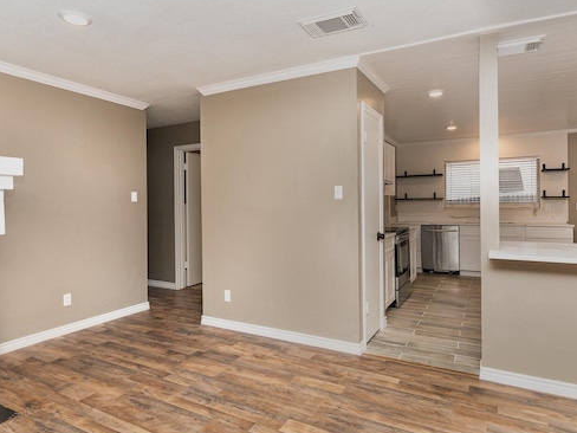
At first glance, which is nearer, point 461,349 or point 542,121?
point 461,349

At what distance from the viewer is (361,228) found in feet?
10.3

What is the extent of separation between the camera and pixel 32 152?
346cm

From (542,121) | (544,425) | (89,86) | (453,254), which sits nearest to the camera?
(544,425)

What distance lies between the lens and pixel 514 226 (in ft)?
19.6

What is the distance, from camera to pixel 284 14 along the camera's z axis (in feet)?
7.74

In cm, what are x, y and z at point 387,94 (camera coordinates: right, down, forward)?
(108, -133, 400)

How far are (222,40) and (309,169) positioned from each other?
1245 millimetres

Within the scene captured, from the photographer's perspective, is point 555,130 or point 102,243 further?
point 555,130

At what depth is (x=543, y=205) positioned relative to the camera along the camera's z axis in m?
6.14

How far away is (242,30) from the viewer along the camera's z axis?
102 inches

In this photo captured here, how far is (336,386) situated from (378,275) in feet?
4.22

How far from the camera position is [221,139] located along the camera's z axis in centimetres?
380

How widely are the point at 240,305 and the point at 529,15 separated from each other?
330 centimetres

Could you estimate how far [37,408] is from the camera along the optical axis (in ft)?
7.82

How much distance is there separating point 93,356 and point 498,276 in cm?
325

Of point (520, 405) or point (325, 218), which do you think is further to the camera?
point (325, 218)

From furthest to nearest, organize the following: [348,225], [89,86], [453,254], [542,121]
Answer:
[453,254] > [542,121] > [89,86] > [348,225]

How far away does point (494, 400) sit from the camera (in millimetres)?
2348

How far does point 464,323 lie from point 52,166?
14.4 ft

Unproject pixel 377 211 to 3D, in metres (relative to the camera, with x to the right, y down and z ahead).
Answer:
(0.86, -0.05, 3.54)

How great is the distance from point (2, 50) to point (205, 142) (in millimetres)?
1733

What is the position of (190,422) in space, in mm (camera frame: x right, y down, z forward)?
(-562, 1196, 2198)
